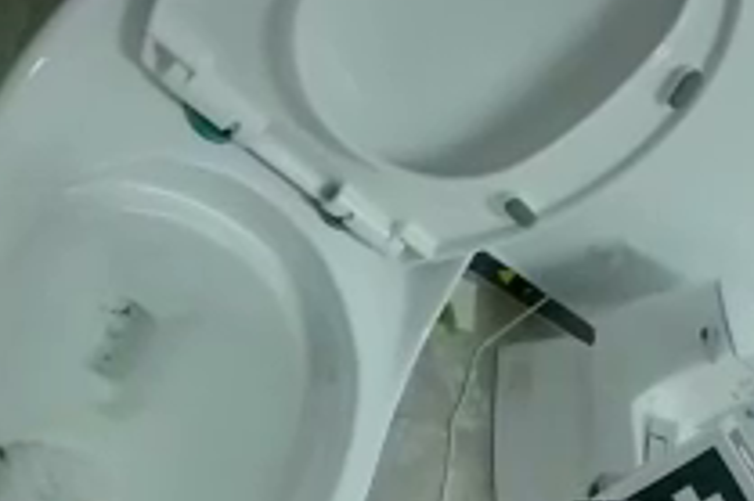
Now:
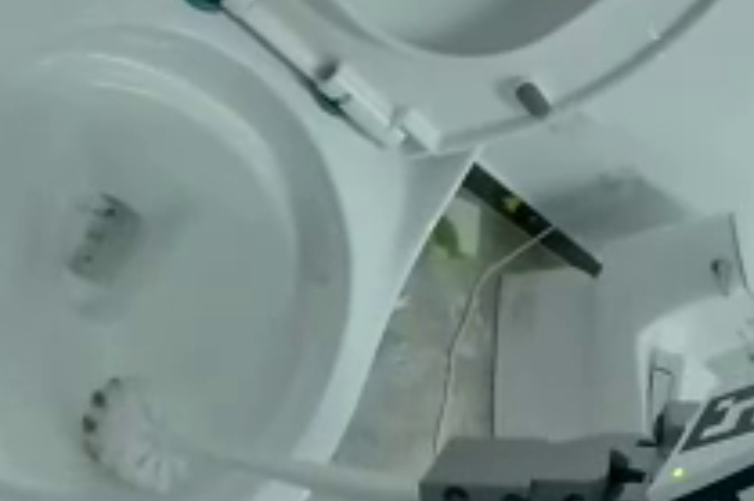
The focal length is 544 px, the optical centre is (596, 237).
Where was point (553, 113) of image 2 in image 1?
[539, 221]
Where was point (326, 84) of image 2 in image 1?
[330, 203]
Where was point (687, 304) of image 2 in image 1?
[678, 372]
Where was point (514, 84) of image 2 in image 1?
[502, 199]
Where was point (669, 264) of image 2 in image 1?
[659, 334]
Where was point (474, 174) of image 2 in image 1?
[474, 259]
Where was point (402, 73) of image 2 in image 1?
[399, 191]
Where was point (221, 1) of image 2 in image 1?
[232, 135]
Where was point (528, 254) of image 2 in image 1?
[524, 324]
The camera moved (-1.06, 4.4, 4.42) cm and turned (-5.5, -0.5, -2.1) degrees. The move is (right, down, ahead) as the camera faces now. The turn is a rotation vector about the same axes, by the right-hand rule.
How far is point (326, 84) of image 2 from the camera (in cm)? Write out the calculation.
In image 1: (330, 203)
Lens distortion: too large to triangulate
Estimated depth ≈ 41.3 cm
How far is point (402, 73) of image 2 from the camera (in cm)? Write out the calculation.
In image 1: (399, 191)
Lens distortion: too large to triangulate
Estimated depth ≈ 43.1 cm
